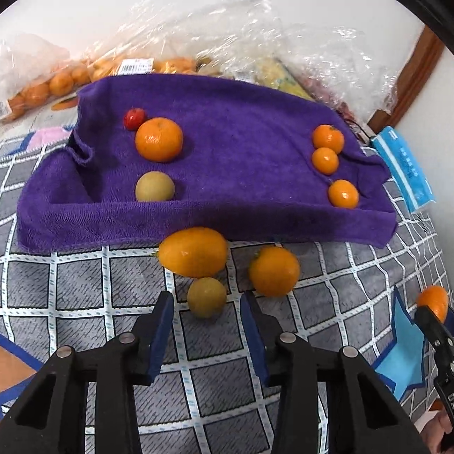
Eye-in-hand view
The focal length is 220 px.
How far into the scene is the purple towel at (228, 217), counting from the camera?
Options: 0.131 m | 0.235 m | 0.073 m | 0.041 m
0.131 m
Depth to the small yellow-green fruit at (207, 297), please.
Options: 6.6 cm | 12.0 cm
12.0 cm
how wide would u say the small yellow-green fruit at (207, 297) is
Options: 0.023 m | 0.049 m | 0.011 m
0.023 m
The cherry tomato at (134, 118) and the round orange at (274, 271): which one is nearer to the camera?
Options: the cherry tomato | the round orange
the round orange
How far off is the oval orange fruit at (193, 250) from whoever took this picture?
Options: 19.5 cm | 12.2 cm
12.2 cm
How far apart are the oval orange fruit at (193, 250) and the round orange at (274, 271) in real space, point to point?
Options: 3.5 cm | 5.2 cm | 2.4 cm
5.2 cm
